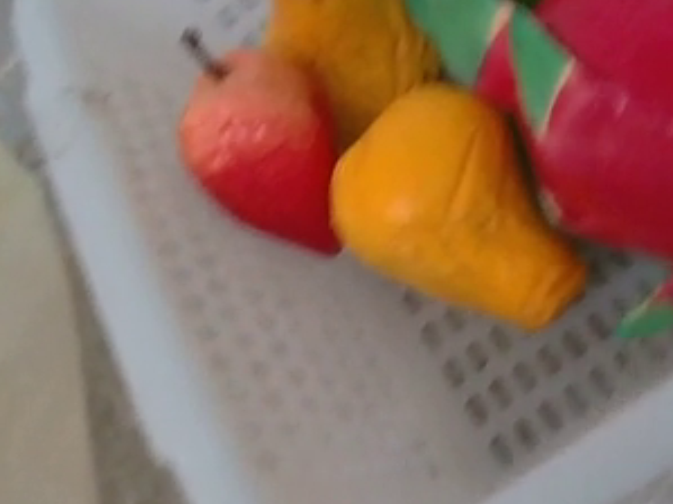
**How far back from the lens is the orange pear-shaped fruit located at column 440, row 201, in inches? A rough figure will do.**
The depth is 10 inches.

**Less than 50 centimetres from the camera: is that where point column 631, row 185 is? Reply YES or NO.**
YES

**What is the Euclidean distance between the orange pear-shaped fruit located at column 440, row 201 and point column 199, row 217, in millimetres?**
approx 75 millimetres

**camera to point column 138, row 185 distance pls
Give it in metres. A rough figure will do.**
It's roughly 0.26 metres from the lens.

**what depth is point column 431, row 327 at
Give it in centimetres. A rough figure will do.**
30 centimetres or so.

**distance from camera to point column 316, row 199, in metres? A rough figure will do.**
0.28 metres from the camera.

